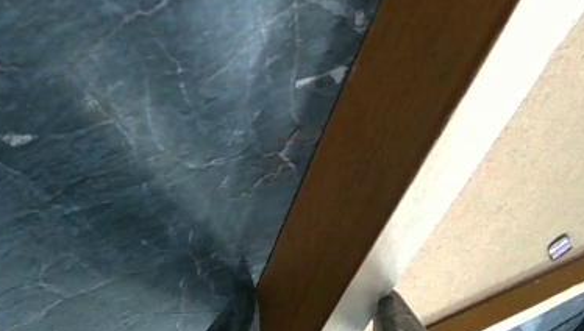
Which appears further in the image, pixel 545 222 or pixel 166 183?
pixel 545 222

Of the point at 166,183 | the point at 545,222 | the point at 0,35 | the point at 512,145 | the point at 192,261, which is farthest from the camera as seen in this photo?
the point at 545,222

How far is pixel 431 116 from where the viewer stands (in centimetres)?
9.3

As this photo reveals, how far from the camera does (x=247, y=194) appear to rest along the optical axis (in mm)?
117

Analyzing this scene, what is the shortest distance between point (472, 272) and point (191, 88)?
12.9 centimetres

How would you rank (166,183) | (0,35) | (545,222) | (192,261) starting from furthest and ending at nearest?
(545,222) > (192,261) > (166,183) > (0,35)

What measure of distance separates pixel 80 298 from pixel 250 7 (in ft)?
0.195

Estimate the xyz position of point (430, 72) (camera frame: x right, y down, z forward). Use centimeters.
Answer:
(1.9, -1.2, 9.2)

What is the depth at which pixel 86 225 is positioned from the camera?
10.1cm

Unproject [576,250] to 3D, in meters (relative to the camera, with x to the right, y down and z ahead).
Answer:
(0.104, 0.031, 0.238)

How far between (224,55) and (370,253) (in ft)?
0.137

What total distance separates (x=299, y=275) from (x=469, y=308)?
0.109 metres

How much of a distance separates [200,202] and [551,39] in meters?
0.059

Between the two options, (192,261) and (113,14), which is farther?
(192,261)

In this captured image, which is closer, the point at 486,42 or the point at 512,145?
the point at 486,42

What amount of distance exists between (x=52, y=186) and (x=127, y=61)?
0.022 m

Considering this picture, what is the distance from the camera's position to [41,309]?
0.111 m

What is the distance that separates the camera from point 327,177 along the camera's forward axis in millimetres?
116

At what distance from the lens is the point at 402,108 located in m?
0.098

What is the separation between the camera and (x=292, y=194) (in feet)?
0.410

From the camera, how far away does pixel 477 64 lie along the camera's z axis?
85mm

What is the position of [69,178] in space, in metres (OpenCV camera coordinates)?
(-0.030, 0.002, 0.092)

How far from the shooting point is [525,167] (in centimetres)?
15.9
